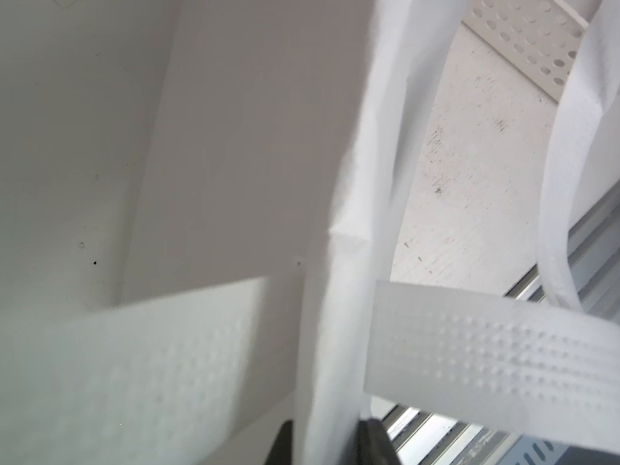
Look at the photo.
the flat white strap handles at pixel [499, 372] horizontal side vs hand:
right
